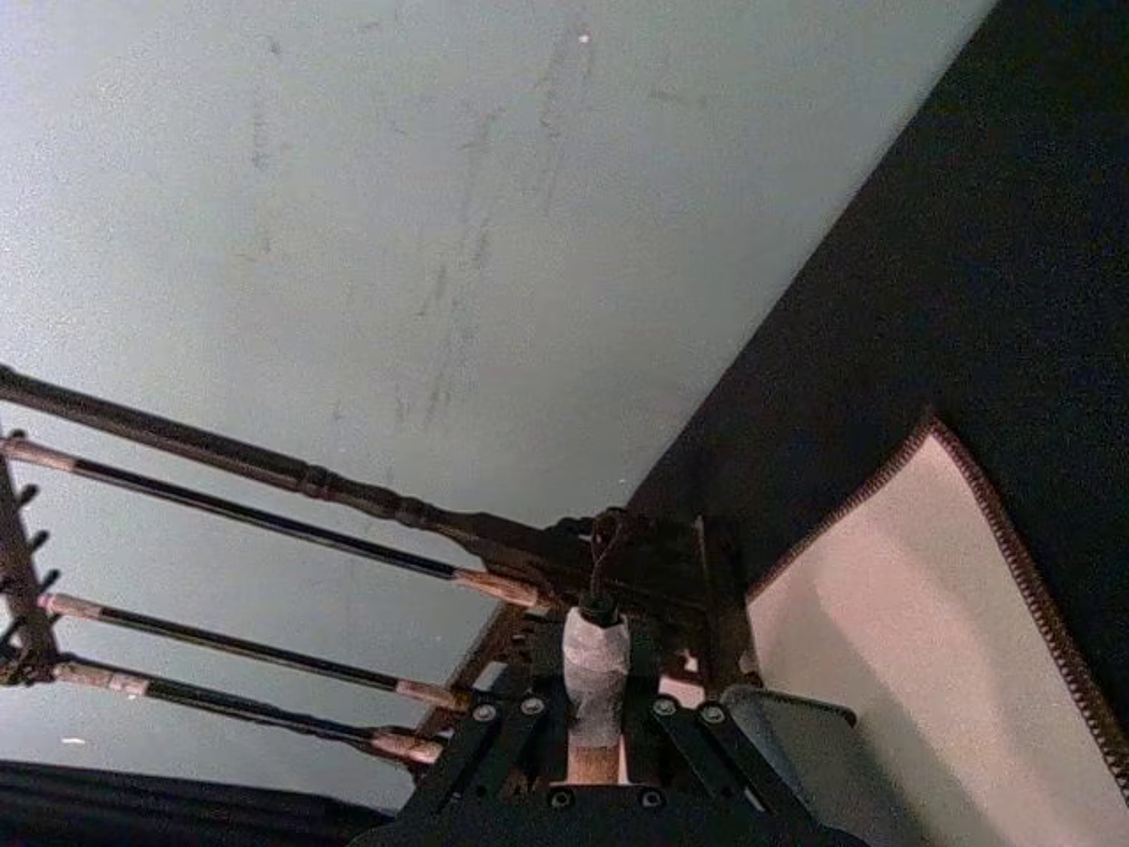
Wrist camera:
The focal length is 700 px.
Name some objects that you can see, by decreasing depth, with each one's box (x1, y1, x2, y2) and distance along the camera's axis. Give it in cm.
black stick: [51, 655, 441, 766], 43.5 cm
white cloth mat: [750, 422, 1129, 847], 23.4 cm

